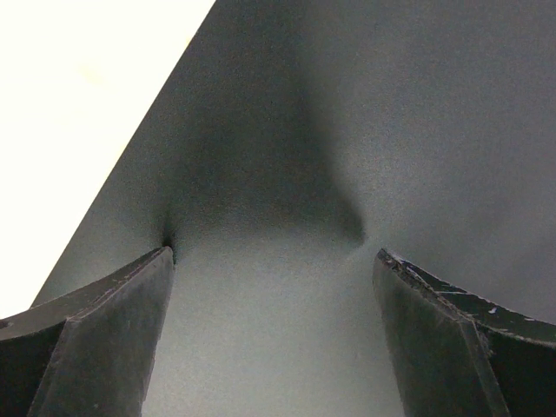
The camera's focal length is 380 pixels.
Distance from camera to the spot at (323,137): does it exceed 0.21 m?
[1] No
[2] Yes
[1] No
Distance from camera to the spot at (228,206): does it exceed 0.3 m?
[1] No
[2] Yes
[1] No
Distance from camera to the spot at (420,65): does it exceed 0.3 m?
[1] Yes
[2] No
[2] No
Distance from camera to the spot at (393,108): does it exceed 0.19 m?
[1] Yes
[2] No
[2] No
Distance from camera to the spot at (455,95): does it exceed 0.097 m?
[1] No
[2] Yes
[2] Yes
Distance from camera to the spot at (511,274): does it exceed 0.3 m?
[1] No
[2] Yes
[1] No
